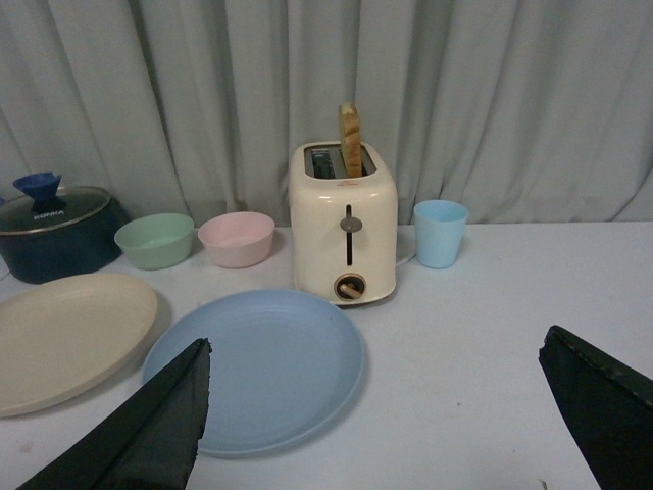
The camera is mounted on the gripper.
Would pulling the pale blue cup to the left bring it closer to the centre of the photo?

yes

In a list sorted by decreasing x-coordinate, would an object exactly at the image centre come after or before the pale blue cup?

after

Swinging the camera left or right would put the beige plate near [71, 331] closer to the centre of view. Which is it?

left

